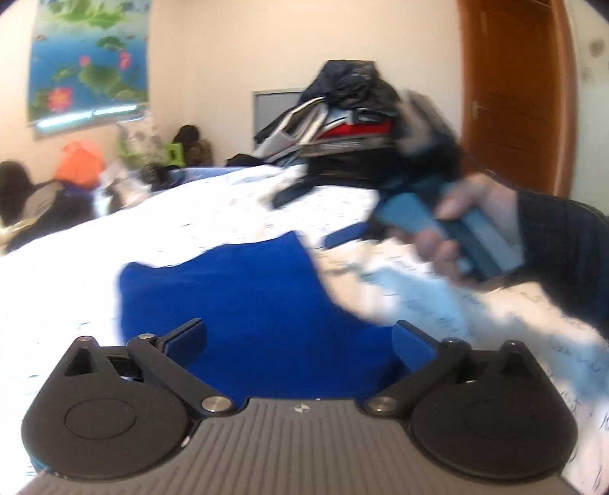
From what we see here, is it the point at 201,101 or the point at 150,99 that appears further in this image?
the point at 201,101

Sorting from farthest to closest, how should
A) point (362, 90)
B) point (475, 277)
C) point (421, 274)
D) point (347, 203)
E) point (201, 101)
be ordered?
point (201, 101)
point (362, 90)
point (347, 203)
point (421, 274)
point (475, 277)

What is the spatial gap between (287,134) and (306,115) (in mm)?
179

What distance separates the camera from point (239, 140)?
247.1 centimetres

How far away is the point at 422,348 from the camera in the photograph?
0.321 feet

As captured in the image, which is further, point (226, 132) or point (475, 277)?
point (226, 132)

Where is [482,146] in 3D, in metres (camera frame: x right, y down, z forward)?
(1.377, -0.808, 1.695)

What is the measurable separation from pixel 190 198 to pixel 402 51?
197.2 centimetres

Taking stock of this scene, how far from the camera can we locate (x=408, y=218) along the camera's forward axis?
224mm

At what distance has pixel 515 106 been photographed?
144.0 centimetres

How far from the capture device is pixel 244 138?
96.33 inches

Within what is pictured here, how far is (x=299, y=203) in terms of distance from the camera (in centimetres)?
58.6

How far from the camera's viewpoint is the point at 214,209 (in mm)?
576

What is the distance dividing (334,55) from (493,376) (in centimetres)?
238.3

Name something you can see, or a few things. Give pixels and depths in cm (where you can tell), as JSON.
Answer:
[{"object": "royal-blue garment", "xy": [244, 305]}, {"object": "white printed bedsheet", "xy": [95, 267], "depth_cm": 36.2}]

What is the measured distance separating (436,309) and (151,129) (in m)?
2.592

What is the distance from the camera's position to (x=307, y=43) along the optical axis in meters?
1.840

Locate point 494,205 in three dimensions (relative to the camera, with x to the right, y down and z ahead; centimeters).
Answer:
(15.8, -3.9, 18.8)
